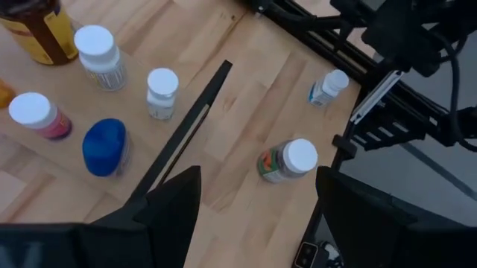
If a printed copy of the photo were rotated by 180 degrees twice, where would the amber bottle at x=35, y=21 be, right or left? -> Left.
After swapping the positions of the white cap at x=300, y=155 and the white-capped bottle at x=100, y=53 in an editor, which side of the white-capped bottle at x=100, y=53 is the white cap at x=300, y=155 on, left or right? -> Left.
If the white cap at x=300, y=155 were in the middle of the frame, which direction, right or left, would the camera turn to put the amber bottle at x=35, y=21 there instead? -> Left.
